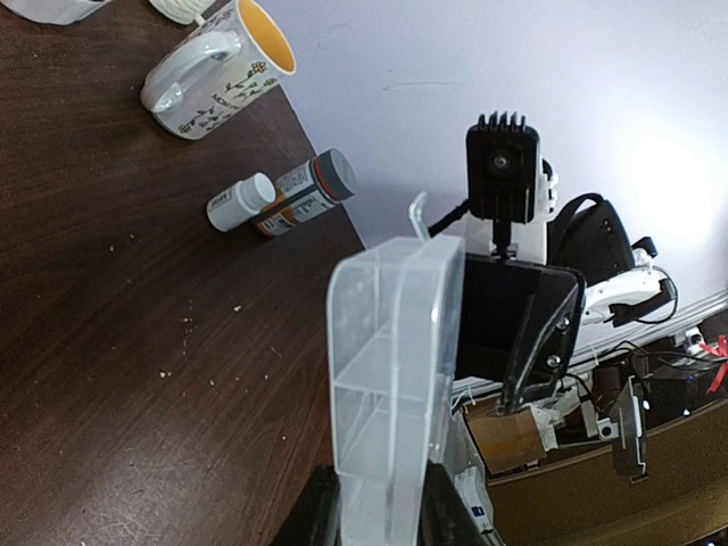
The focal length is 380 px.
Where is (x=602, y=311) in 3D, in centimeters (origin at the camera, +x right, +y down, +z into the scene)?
(30.3, 3.5, 44.8)

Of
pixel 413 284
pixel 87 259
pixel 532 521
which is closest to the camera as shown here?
pixel 413 284

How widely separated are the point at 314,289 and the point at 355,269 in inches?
15.02

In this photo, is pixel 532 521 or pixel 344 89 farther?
pixel 532 521

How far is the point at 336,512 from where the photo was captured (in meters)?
0.075

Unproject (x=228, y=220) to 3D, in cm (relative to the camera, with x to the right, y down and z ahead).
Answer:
(-12.9, -5.7, 31.6)

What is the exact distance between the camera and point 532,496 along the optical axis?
8.113ft

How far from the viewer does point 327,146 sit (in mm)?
664

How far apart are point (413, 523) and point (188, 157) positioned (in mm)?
345

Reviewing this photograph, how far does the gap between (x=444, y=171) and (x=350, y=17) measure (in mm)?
329

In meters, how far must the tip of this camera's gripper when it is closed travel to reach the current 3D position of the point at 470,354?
0.130

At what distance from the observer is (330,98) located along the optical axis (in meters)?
0.629

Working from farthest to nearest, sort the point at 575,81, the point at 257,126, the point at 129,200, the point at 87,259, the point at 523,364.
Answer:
the point at 575,81
the point at 257,126
the point at 129,200
the point at 87,259
the point at 523,364

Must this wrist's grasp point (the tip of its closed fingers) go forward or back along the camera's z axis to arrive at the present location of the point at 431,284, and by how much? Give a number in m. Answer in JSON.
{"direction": "back", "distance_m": 0.024}

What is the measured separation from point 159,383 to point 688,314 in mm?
922

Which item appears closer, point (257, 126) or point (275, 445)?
point (275, 445)

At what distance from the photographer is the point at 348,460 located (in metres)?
0.079

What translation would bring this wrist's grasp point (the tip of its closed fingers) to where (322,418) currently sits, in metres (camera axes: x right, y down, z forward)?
(-0.054, 0.081, 0.275)

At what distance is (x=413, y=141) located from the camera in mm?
636

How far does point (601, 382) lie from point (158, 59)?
0.936 m

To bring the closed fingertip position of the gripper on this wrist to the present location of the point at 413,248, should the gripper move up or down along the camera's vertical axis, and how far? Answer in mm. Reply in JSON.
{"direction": "up", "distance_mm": 61}

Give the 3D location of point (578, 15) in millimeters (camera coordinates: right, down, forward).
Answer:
(354, -467, 487)

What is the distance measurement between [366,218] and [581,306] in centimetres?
54.4

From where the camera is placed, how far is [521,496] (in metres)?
2.522

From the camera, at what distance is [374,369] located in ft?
0.241

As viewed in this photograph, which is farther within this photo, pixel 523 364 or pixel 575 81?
pixel 575 81

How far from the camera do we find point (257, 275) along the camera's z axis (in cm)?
35.7
